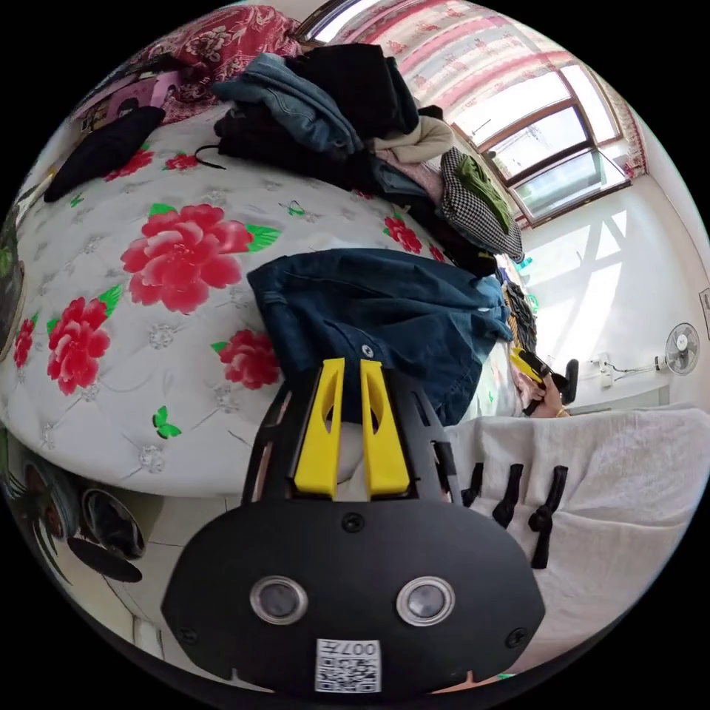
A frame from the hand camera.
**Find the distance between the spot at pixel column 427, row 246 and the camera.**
~62.5 cm

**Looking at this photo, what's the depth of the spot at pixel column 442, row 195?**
~52.2 cm

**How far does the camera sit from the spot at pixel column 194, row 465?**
~17.4 cm

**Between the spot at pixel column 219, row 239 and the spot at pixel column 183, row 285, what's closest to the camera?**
The spot at pixel column 183, row 285

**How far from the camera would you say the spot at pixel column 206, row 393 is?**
~20.5 cm

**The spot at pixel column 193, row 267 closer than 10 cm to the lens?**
No

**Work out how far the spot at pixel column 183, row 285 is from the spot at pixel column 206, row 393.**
~15.1 cm

